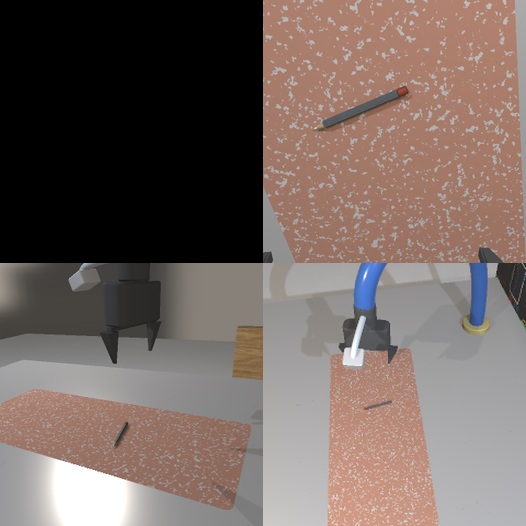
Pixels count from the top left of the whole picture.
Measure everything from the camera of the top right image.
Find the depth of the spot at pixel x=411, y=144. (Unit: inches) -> Roughly 11.4 in.
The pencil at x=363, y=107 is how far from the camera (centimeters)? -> About 26.9 cm from the camera.
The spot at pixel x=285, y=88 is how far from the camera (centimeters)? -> 27.0 cm or so.
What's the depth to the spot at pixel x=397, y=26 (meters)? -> About 0.251 m from the camera.
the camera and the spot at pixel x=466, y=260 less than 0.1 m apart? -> No.
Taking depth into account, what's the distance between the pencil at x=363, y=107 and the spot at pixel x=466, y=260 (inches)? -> About 8.3 in apart.
